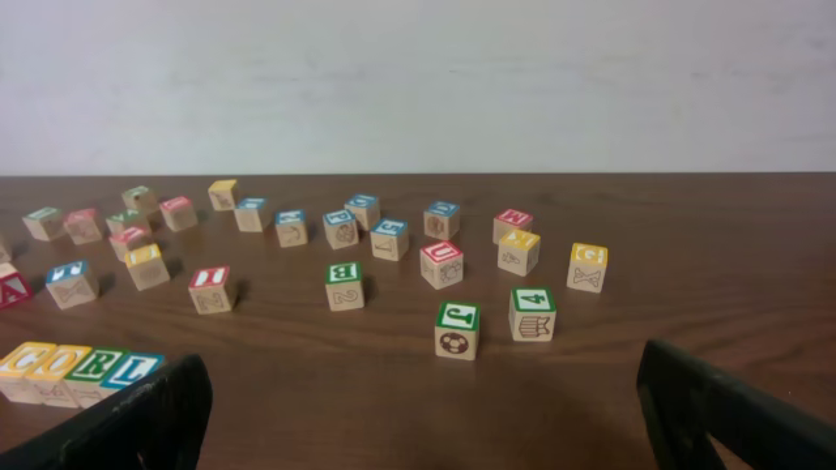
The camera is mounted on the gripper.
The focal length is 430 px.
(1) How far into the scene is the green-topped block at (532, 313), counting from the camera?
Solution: approximately 0.317 meters
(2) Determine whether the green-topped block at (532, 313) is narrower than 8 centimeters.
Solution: yes
